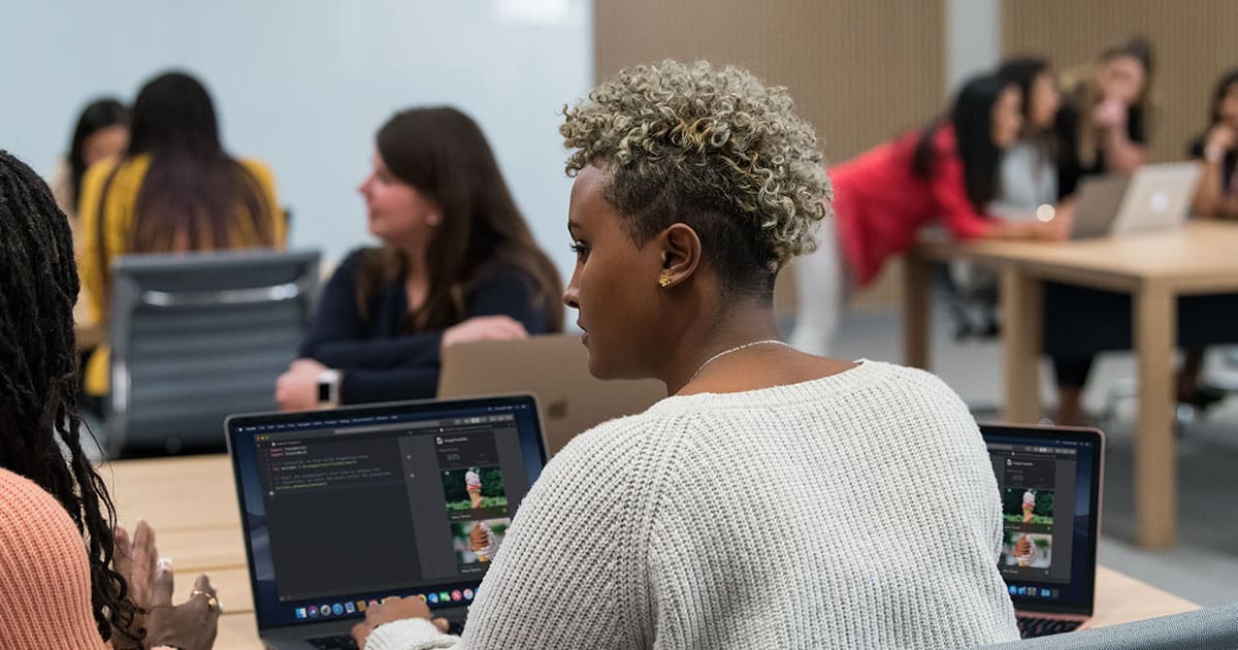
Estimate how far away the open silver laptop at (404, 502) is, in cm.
163.9
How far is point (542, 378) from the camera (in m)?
1.913
